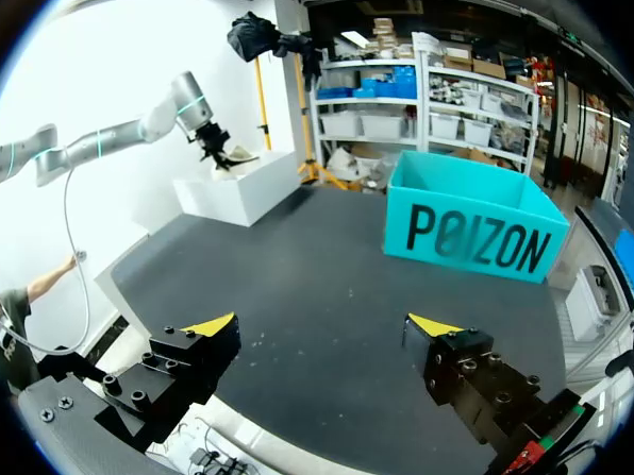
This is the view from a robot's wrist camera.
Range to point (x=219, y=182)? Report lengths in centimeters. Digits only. 58.0
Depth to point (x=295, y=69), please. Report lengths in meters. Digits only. 1.895
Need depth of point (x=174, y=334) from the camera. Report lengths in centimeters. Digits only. 6.9
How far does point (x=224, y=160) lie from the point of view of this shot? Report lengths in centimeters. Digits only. 68.2
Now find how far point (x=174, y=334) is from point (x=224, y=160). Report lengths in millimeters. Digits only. 726
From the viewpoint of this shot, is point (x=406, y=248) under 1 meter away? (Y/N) Y
